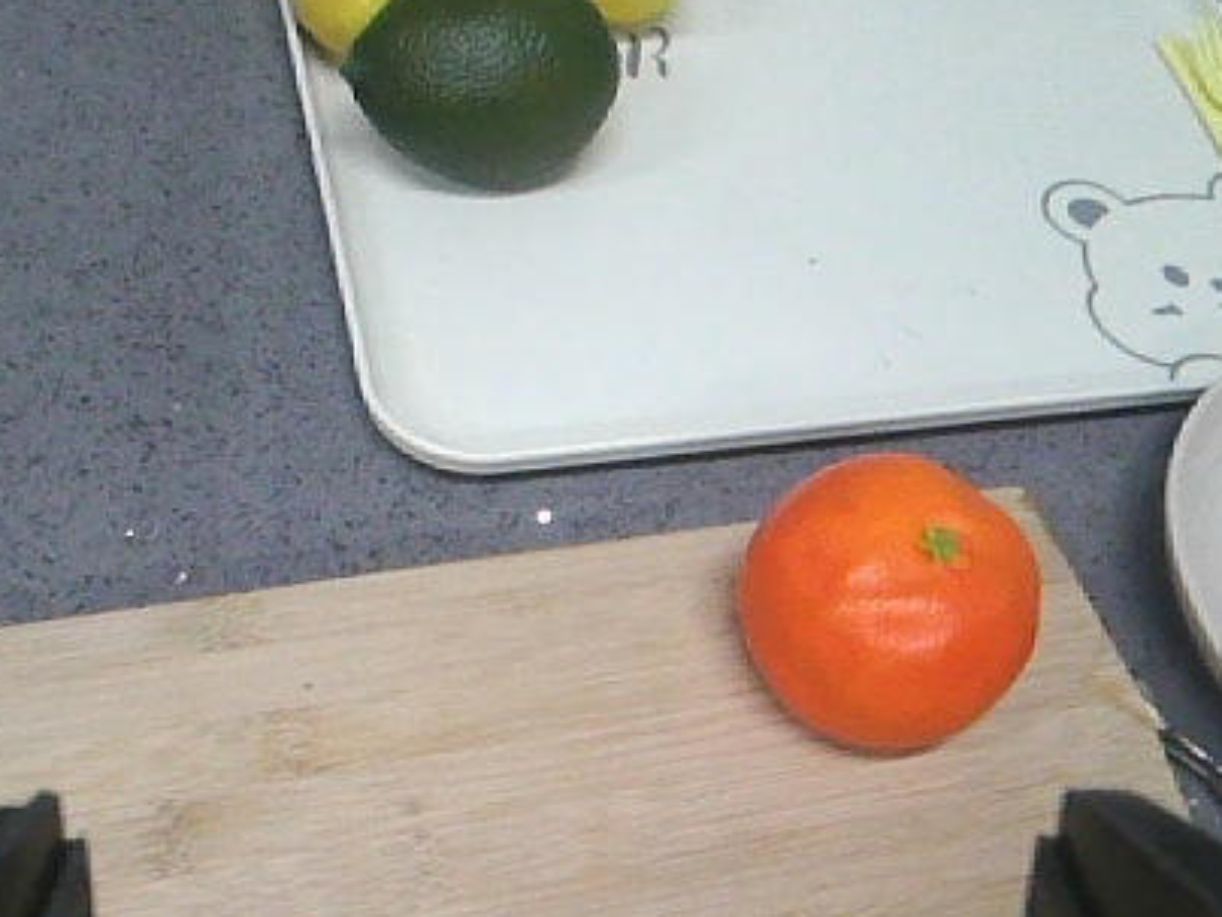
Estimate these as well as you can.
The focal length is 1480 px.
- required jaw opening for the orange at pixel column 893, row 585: 2.7in
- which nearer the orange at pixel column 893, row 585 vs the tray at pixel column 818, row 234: The orange
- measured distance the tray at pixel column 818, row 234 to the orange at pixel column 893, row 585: 8.1in
